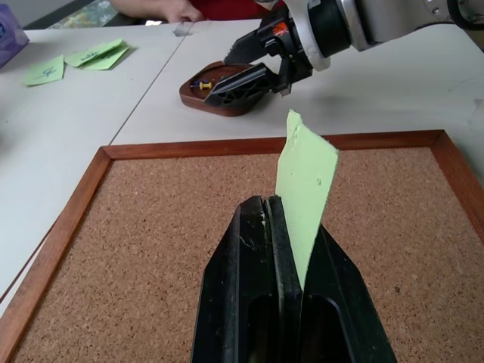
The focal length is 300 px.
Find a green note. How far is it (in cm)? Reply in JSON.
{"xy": [46, 72], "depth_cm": 42.9}
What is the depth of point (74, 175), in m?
0.252
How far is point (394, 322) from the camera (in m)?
0.150
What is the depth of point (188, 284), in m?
0.176
